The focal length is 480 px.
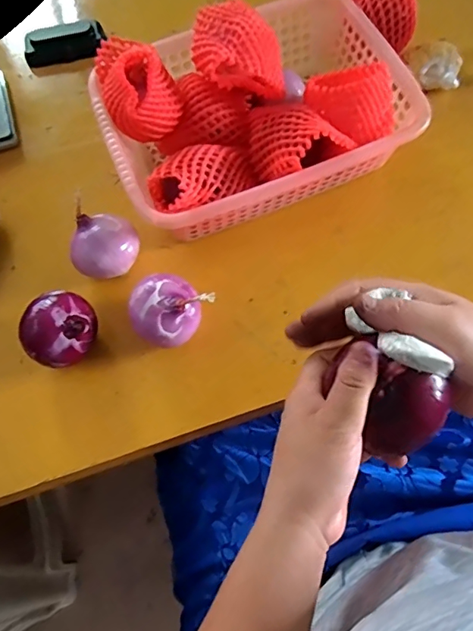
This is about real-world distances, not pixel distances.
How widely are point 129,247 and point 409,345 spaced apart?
0.316m

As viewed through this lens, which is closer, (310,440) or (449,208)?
(310,440)

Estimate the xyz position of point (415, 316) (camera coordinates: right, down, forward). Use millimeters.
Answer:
(103, 1, 277)

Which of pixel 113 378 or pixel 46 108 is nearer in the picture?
pixel 113 378

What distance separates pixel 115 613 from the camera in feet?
2.613

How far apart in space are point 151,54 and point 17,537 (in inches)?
26.61

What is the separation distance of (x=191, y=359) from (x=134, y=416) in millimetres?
78

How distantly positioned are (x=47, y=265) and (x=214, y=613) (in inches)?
15.36

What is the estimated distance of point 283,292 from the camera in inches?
19.76

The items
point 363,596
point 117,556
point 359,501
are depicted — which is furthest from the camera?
point 117,556

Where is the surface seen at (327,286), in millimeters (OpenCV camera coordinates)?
(97, -31, 514)

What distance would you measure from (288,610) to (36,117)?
60.1cm

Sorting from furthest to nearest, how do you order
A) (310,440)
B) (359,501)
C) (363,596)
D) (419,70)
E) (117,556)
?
(117,556) > (419,70) > (359,501) > (363,596) > (310,440)

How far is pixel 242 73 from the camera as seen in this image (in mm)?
473

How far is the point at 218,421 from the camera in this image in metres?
0.463

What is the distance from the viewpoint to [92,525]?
2.736ft

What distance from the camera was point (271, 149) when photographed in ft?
1.576

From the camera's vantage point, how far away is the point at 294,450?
0.279 metres

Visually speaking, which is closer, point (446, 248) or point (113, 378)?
point (113, 378)

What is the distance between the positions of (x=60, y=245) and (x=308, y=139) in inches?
11.42

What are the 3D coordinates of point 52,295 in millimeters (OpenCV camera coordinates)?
(-174, -19, 456)

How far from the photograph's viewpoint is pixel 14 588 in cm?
66.0

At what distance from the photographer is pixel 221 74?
0.474 m
